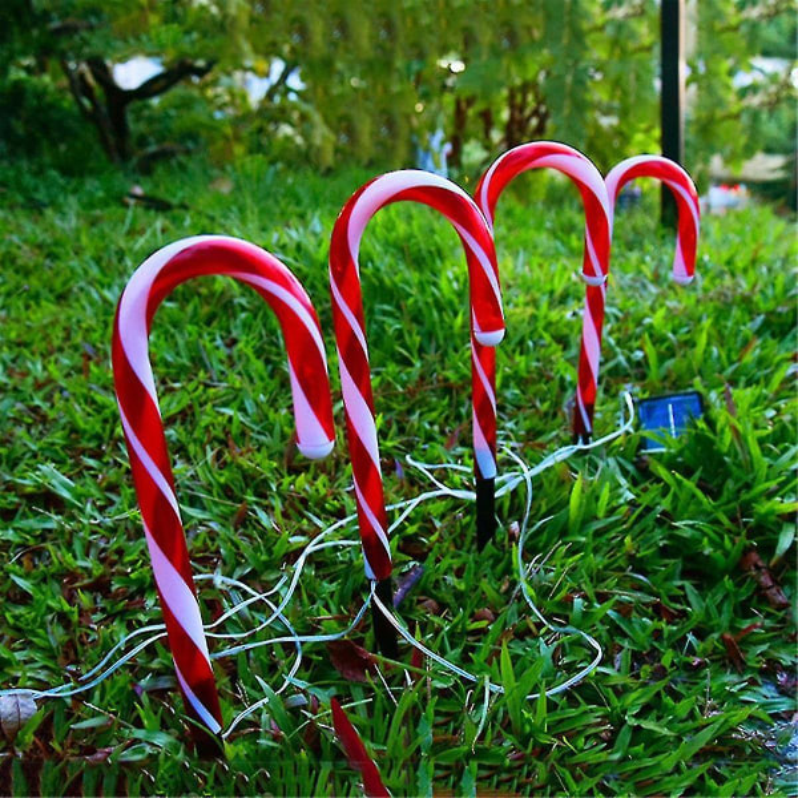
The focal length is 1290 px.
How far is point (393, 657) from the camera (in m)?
1.141
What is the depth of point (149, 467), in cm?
98.8
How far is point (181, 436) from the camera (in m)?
1.387
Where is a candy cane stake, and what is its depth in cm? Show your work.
Pixel: (156, 443)
Edge pixels: (196, 738), (224, 240)
Apparent size = sqrt((224 - 196)^2 + (738 - 240)^2) = 499 px
Real size ≈ 38.0 cm
Depth = focal length * real size / apparent size = 1290 * 38.0 / 499 = 98.2 cm
